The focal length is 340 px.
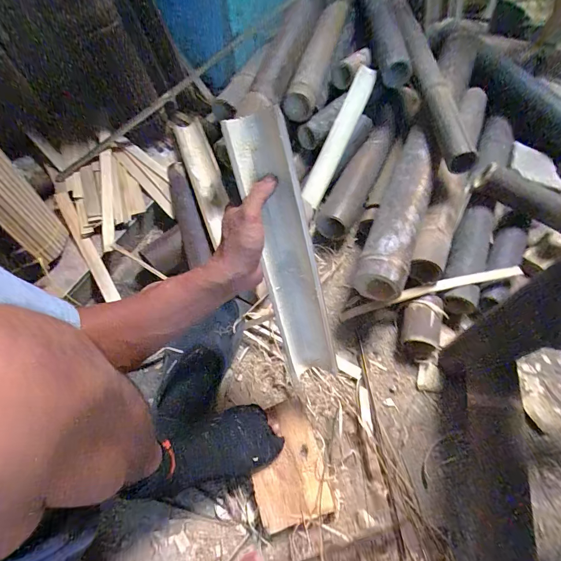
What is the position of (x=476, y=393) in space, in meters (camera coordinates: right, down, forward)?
(0.291, 0.168, 0.502)

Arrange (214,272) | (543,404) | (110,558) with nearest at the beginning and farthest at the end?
(214,272) → (110,558) → (543,404)

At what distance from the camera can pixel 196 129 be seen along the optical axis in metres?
0.806

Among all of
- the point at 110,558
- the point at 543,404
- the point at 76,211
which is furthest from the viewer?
the point at 76,211

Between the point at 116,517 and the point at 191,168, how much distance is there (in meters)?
0.631

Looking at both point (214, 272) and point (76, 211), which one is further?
point (76, 211)

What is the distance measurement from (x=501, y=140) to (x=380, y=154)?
295mm

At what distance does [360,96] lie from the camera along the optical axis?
78.4 cm

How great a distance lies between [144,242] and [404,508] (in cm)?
68.4

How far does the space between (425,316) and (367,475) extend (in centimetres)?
28.6

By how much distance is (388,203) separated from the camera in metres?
0.660

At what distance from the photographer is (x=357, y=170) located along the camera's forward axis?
77.0 cm

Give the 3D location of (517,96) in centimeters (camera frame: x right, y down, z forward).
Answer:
(57.2, -44.4, 82.0)

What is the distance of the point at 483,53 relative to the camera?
0.803 meters

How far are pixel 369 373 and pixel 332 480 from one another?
0.642 feet

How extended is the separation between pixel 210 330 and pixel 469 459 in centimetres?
45.7

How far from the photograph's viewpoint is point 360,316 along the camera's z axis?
67.0cm

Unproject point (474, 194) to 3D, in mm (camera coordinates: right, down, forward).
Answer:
(409, -182, 715)

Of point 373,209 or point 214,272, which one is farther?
point 373,209

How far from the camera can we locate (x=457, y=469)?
20.25 inches

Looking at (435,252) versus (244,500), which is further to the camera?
(435,252)

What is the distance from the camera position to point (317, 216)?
758mm

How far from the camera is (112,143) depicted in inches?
29.36
